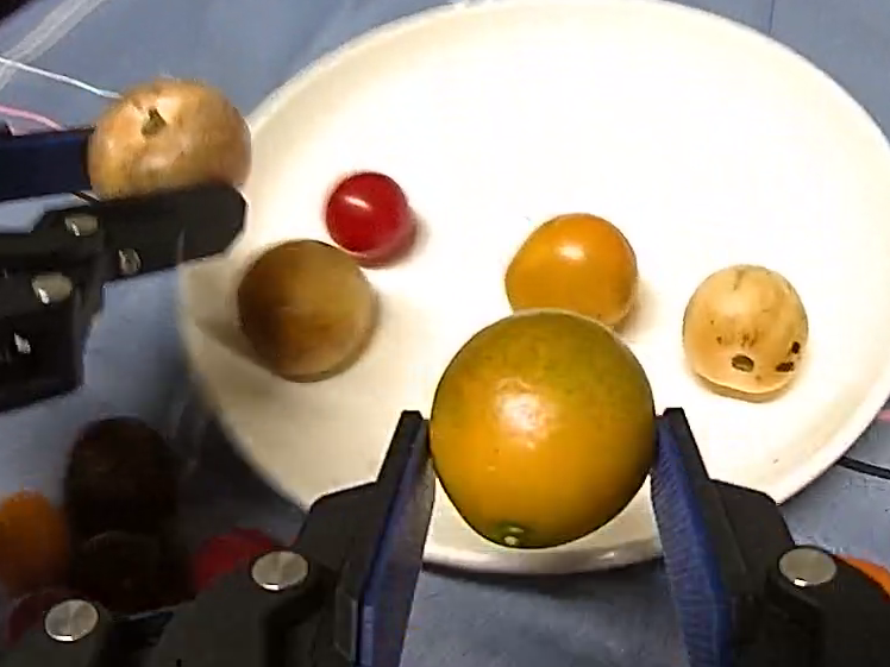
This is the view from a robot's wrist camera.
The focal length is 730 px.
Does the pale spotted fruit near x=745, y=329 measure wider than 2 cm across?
yes
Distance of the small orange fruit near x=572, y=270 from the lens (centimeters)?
Somewhere near 21.3 cm.
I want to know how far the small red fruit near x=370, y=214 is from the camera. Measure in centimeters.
Looks like 24.7 cm.
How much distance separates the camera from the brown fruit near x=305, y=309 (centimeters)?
Estimated at 21.4 cm.
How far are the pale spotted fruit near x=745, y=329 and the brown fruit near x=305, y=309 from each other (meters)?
About 0.130 m.
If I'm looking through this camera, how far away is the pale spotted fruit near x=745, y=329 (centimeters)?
Maybe 19.7 cm.
